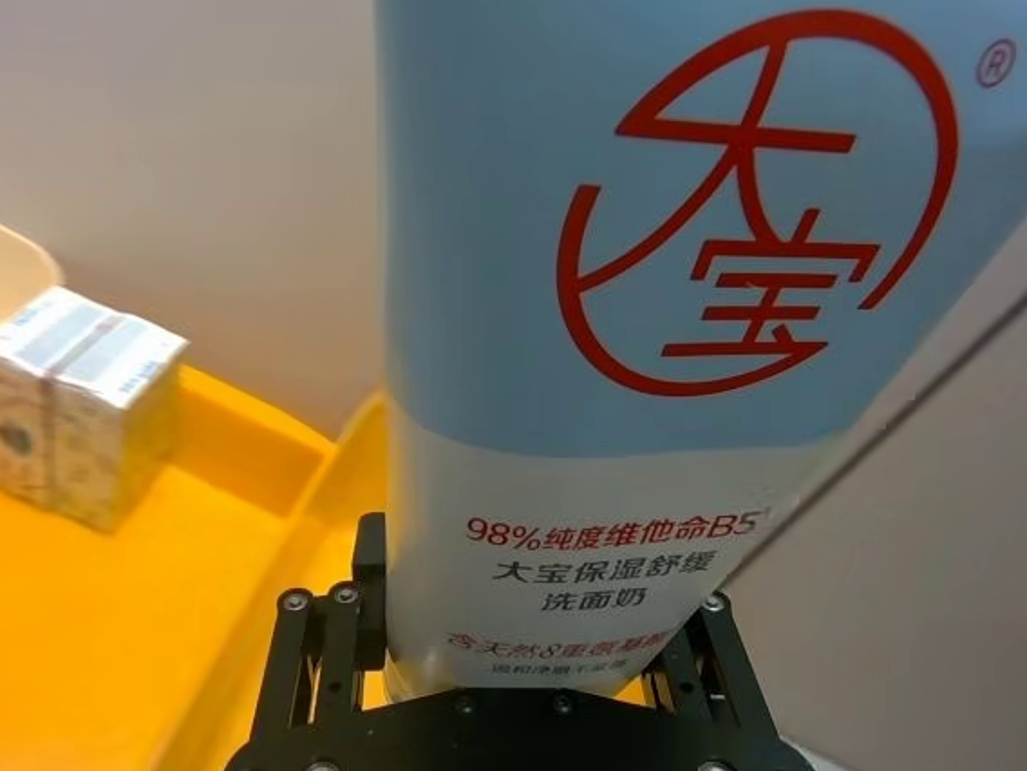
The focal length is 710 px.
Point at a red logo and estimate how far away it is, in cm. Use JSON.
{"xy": [763, 350], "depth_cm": 7.0}
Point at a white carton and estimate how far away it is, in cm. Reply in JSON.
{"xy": [116, 395], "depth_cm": 32.1}
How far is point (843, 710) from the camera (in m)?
0.437
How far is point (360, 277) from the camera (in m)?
0.365
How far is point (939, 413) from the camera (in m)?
0.318
